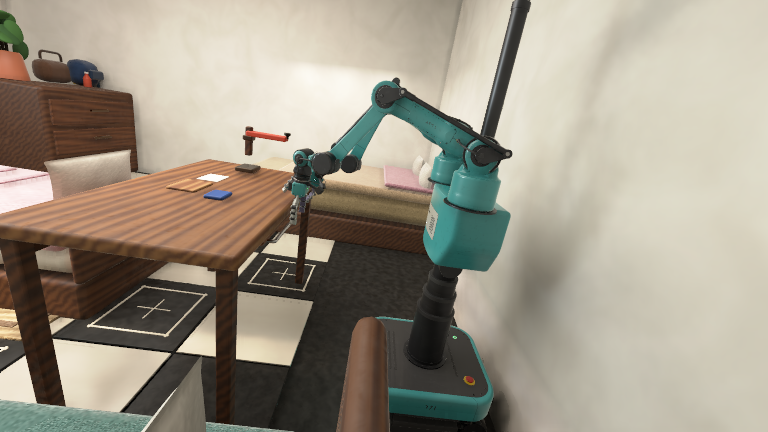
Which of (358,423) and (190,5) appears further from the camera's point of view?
(190,5)

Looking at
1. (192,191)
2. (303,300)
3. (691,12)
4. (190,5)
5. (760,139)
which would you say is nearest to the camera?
(760,139)

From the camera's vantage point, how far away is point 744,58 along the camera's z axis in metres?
0.633

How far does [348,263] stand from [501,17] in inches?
84.00

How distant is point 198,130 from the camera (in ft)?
12.705

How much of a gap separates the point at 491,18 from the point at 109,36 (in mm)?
4169

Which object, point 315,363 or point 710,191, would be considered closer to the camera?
point 710,191

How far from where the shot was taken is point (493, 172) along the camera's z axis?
923 millimetres

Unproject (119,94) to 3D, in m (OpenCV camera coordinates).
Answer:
(-3.039, -1.396, 3.553)

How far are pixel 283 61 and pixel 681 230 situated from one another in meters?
3.939

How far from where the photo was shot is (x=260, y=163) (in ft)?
10.657

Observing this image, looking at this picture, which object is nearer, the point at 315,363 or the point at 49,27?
the point at 315,363

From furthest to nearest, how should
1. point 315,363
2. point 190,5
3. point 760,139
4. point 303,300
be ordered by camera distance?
point 190,5, point 303,300, point 315,363, point 760,139

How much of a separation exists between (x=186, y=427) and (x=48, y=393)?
1.033 meters

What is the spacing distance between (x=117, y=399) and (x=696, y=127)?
6.677ft

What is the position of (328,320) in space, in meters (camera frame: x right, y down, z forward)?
(-0.336, 0.633, 1.875)

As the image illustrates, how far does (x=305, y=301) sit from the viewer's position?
1.988 meters

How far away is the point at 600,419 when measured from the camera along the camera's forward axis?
83.9 cm

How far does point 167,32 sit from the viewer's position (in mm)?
3533

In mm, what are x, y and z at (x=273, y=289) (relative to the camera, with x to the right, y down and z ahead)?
(-733, 488, 2053)

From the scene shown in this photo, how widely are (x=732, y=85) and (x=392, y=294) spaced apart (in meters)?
1.947

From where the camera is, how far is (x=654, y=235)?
0.767 meters

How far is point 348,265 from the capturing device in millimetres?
2574
